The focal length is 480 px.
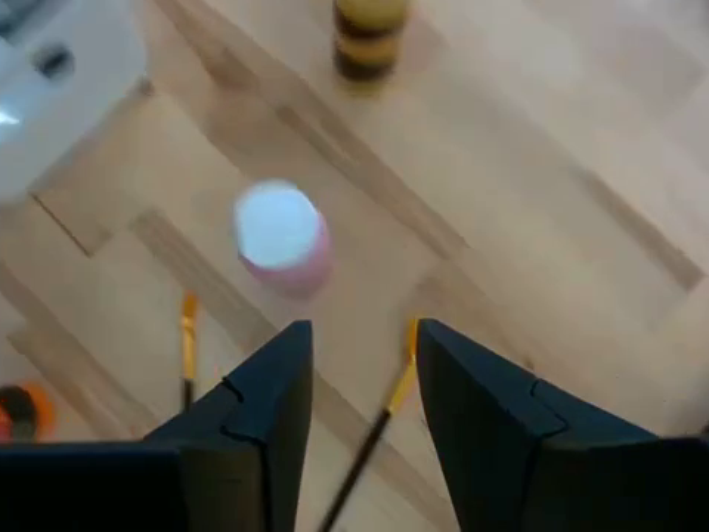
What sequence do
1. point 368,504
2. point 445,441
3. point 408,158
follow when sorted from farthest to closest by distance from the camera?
1. point 408,158
2. point 368,504
3. point 445,441

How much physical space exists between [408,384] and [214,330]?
10.0cm

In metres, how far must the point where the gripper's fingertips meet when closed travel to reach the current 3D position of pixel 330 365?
0.135

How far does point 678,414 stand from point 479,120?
0.177 m

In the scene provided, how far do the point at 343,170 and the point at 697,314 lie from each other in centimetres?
19.3

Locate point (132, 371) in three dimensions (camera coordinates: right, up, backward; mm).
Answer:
(-111, -53, -235)

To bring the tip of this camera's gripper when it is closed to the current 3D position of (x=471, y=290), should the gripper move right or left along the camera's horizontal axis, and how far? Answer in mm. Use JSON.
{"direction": "right", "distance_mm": 54}

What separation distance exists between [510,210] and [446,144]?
4.8 cm

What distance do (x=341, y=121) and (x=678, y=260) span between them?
0.615 ft

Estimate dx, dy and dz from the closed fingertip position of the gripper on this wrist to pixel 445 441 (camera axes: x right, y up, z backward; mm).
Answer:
(13, -17, 15)

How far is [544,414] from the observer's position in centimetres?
6.6

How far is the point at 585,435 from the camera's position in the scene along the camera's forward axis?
0.061m

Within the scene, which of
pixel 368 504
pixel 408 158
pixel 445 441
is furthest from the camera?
pixel 408 158

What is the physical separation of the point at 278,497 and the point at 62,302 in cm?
22.1

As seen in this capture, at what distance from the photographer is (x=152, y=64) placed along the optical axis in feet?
0.836

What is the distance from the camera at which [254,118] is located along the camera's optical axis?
0.833 ft

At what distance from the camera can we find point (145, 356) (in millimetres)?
236

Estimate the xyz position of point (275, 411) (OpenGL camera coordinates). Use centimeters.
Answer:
(-1.1, -2.0, -6.5)

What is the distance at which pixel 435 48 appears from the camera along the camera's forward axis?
0.262 metres

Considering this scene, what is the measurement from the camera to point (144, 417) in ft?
0.759

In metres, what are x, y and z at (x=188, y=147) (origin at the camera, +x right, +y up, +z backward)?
(-0.089, 0.063, -0.250)

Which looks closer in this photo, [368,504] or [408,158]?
[368,504]

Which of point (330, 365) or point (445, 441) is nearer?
point (445, 441)

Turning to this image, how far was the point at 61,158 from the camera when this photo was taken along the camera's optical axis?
24.2 centimetres

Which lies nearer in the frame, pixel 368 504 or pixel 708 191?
pixel 368 504

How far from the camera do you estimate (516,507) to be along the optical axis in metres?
0.069

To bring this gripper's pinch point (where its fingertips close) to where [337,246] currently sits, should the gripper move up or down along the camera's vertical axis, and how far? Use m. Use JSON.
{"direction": "up", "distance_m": 0.028}
